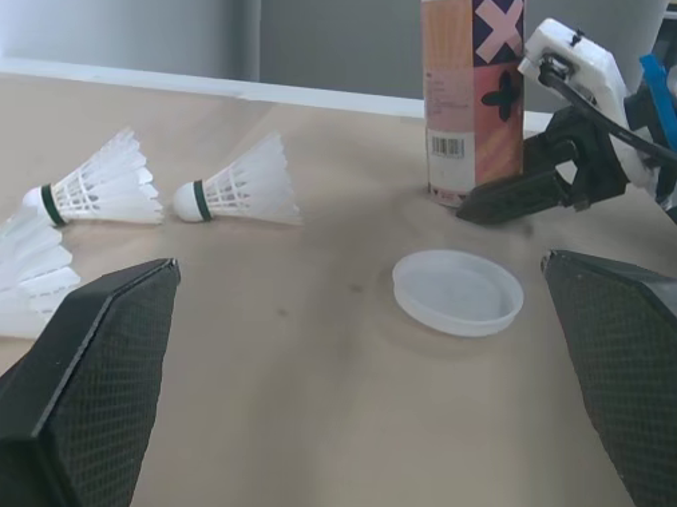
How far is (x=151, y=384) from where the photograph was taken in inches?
3.19

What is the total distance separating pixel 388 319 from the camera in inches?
10.85

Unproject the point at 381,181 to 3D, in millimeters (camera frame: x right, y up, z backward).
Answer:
(34, 58, -422)

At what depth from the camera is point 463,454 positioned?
206mm

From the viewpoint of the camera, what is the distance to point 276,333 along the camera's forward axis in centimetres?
26.0

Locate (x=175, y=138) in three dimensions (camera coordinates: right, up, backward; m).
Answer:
(-0.148, 0.105, -0.472)

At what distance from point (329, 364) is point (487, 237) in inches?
6.62

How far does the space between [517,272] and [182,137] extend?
317 mm

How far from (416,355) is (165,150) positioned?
11.67 inches

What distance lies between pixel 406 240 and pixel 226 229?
0.118 meters

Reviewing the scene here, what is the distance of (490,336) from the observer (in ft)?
0.890

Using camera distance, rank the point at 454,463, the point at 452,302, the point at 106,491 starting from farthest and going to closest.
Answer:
the point at 452,302 > the point at 454,463 > the point at 106,491

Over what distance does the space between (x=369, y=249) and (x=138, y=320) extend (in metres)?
0.266

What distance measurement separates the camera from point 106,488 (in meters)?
0.065

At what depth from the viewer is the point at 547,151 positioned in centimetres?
34.3

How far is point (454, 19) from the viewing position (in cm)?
33.6

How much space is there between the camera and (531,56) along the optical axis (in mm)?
327

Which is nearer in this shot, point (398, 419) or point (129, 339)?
point (129, 339)

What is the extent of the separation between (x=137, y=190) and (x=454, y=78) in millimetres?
216

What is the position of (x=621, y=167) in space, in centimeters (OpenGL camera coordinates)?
(17.0, 5.2, -32.2)

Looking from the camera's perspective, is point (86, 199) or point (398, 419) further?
point (86, 199)

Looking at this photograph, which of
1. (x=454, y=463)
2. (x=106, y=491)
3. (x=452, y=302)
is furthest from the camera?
(x=452, y=302)

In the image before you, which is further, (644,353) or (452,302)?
(452,302)
